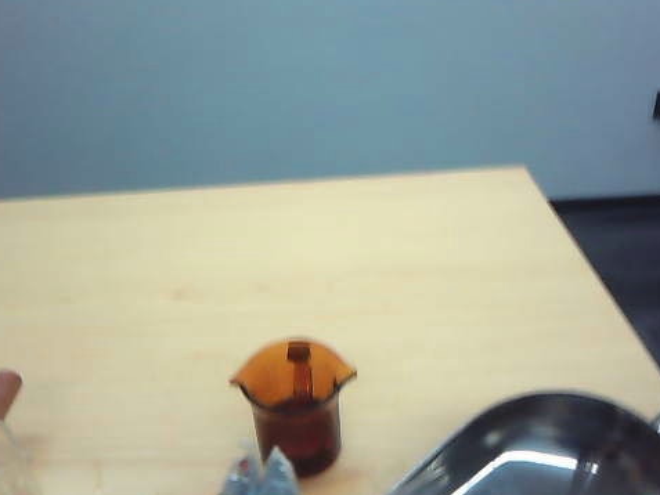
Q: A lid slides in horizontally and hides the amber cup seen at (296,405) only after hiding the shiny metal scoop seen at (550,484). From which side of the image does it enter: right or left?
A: right
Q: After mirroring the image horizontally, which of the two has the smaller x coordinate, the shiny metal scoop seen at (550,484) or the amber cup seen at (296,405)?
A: the shiny metal scoop
